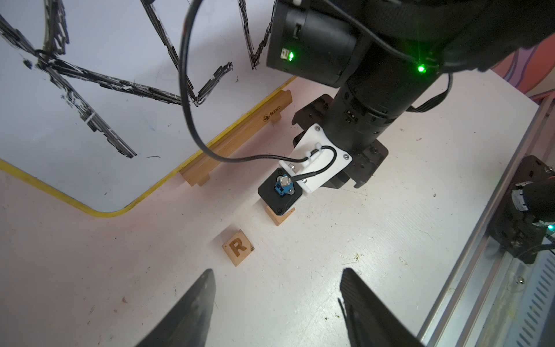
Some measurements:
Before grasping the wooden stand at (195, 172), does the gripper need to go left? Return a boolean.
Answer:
True
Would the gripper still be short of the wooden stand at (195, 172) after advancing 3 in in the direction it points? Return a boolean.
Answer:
True
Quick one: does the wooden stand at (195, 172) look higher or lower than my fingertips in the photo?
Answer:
Higher
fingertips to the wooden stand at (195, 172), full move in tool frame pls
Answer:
Left by 4.1 in, down by 1.0 in, forward by 6.2 in
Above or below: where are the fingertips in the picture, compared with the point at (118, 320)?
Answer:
Above
